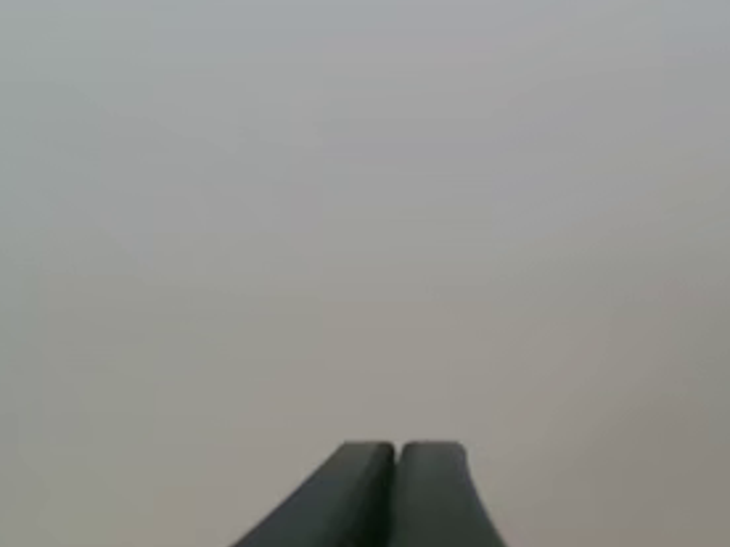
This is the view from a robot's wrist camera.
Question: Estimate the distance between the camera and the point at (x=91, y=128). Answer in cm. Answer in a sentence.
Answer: The depth of the point at (x=91, y=128) is 51.3 centimeters.

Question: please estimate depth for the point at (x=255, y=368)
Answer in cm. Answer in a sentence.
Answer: The z-distance from the camera to the point at (x=255, y=368) is 55.5 centimeters.

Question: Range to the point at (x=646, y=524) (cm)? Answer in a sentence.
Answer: The depth of the point at (x=646, y=524) is 56.8 centimeters.

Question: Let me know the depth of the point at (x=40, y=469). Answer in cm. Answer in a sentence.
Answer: As far as I can tell, the point at (x=40, y=469) is 58.1 centimeters from the camera.

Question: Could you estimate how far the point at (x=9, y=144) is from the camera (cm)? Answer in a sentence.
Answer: The distance between the lens and the point at (x=9, y=144) is 51.9 centimeters.

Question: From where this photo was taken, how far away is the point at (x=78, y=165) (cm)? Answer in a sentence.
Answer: The camera's distance to the point at (x=78, y=165) comes out to 52.1 centimeters.

